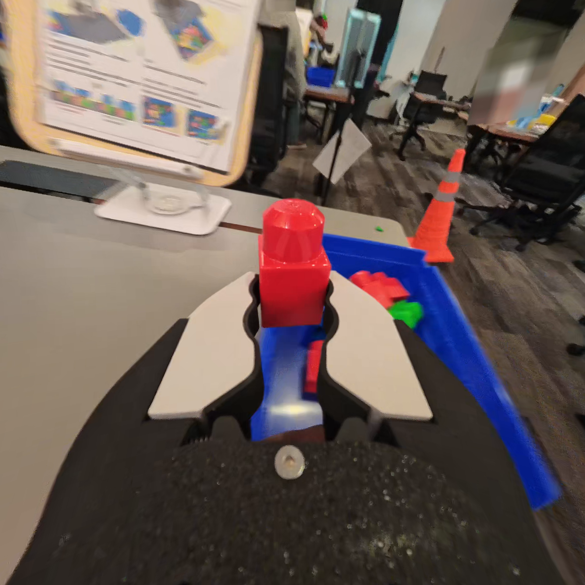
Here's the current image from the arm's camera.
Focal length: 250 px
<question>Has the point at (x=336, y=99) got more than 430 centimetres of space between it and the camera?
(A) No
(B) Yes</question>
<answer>A</answer>
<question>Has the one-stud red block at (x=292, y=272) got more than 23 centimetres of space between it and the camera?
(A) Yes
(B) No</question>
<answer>B</answer>
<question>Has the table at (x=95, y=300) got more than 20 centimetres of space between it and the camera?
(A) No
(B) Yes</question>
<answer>B</answer>
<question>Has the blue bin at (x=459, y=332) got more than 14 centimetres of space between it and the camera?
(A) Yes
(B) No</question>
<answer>A</answer>
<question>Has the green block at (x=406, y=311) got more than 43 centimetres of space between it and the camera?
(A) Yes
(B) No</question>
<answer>B</answer>
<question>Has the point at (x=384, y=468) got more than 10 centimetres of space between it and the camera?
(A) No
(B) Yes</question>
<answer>A</answer>
